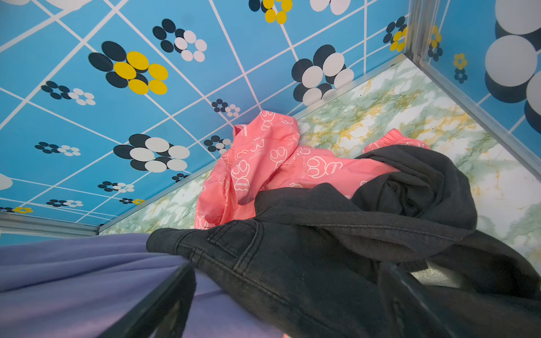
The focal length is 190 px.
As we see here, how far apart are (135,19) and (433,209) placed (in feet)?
1.697

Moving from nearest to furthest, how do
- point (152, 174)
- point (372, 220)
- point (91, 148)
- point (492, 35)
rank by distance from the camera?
1. point (372, 220)
2. point (492, 35)
3. point (91, 148)
4. point (152, 174)

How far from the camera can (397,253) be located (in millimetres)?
211

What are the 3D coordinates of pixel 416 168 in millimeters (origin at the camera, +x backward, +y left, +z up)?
(-286, -200, -6)

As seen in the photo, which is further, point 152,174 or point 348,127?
point 152,174

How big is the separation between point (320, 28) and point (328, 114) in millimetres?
173

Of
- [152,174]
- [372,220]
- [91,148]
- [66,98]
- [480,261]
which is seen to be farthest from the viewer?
[152,174]

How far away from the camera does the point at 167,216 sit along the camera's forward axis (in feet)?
1.814

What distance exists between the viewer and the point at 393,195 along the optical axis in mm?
283

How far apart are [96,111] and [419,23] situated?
0.723 m

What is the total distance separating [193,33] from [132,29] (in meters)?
0.094

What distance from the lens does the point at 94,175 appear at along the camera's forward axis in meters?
0.538

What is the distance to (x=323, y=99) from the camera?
52.9 cm

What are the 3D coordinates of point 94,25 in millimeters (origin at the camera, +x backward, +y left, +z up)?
(-300, 302, 206)

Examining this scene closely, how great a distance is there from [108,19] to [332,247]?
0.469 metres

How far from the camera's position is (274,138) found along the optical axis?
1.455 feet

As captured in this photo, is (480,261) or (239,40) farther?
(239,40)

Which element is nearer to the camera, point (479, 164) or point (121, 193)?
point (479, 164)

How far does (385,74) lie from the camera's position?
0.456 meters

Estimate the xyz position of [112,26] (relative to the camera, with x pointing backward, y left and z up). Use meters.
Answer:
(-0.306, 0.280, 0.209)

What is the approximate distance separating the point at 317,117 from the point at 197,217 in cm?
36.2

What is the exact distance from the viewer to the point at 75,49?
315mm

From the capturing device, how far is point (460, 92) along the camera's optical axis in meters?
0.420
